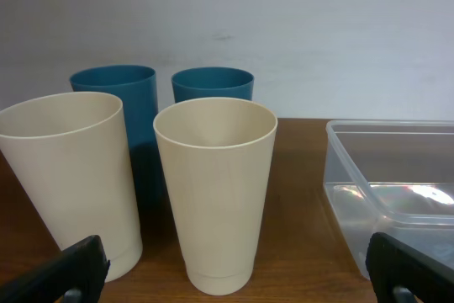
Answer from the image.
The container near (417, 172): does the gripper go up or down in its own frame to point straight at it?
Move the gripper down.

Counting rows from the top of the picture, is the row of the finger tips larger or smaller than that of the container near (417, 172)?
The row number is larger for the finger tips.

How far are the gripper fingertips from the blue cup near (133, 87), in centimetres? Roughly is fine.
23 centimetres, roughly.

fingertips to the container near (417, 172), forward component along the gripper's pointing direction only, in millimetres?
I'd say 283 millimetres.

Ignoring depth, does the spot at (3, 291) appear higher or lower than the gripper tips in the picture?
In the picture, the spot at (3, 291) appears lower than the gripper tips.

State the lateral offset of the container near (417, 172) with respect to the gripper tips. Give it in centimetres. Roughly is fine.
It's 27 centimetres to the right.

